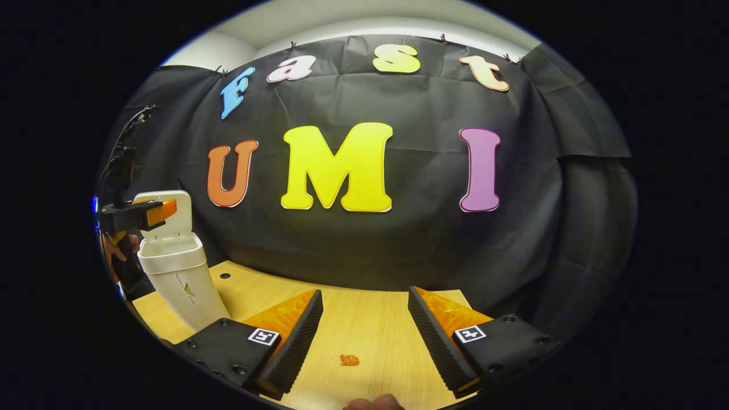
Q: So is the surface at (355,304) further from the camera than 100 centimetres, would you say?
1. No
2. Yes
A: 1
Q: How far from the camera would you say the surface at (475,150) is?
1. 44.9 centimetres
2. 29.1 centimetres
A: 1
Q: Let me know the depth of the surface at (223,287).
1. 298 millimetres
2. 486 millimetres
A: 2
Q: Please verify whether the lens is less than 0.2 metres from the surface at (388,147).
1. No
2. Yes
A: 1
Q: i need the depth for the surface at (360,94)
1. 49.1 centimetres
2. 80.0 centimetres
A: 1
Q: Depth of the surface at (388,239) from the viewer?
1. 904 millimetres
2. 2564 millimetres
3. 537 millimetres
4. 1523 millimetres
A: 3
